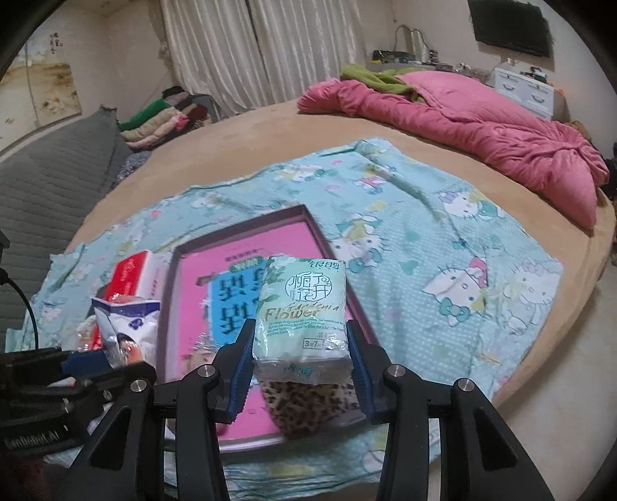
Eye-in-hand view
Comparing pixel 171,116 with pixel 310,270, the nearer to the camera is pixel 310,270.
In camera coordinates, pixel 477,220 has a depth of 29.7 cm.
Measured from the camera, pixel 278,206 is 44.0 cm away.
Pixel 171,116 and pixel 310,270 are 202.7 cm apart.
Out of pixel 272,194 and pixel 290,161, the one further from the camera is pixel 290,161.
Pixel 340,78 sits 83.0 cm from the camera.
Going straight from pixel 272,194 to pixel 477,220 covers 38.7 cm.
